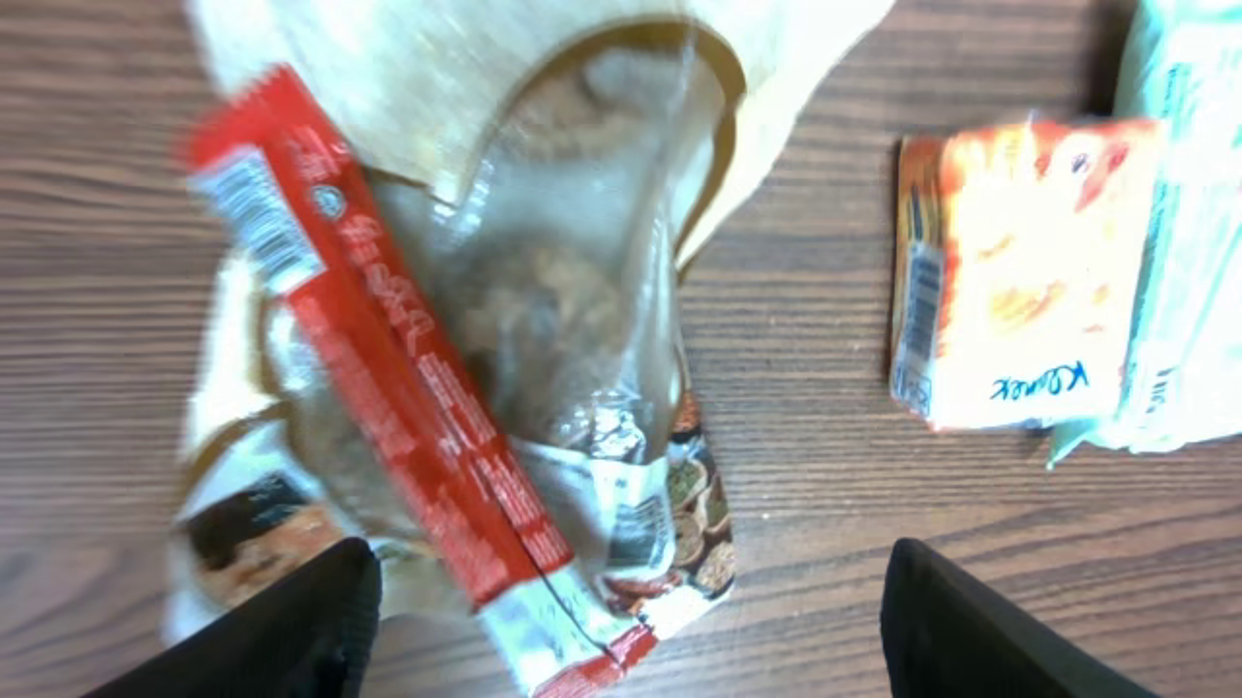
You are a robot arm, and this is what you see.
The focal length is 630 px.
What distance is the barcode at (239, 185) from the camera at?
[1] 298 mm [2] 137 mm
2
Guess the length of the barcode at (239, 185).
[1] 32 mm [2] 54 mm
1
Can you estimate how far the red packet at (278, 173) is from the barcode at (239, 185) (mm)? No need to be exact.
9 mm
